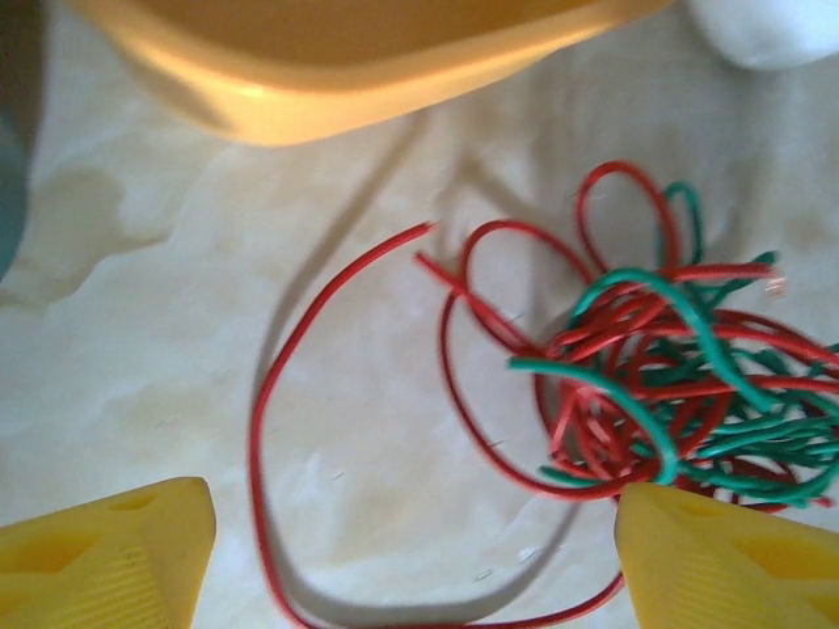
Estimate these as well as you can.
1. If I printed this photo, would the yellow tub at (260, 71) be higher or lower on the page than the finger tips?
higher
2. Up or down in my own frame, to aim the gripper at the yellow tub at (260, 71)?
up
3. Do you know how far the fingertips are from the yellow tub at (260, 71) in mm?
79 mm
